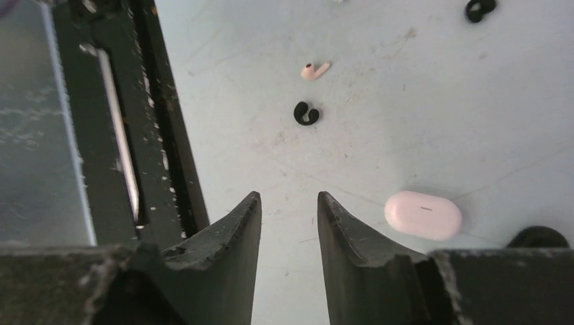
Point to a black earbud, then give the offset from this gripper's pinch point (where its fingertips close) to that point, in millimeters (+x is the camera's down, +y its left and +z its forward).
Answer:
(303, 109), offset (-74, -16, 157)

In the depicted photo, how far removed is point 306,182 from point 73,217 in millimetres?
301

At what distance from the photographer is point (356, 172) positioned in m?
0.298

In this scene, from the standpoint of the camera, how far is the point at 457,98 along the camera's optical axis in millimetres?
282

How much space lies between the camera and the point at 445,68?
11.24 inches

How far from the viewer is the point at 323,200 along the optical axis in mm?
129

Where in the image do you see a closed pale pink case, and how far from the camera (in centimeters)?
[422,214], 26.0 centimeters

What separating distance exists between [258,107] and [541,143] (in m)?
0.276

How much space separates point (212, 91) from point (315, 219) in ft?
0.613

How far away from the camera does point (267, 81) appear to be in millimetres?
325

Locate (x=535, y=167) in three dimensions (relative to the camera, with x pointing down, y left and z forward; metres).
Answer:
(0.004, -0.225, 0.264)

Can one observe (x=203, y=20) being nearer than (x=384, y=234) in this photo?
No

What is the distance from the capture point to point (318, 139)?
0.309 m

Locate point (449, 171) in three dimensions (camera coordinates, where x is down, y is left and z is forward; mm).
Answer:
(8, -154, 279)

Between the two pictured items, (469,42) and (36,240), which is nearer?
(469,42)

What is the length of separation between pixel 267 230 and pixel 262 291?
65 mm

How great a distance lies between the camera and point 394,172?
0.290 meters

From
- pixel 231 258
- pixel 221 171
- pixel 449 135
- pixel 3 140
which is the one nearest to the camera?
pixel 231 258

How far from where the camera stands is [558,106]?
26.3 cm

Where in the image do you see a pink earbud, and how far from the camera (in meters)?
(311,72), 0.304 meters
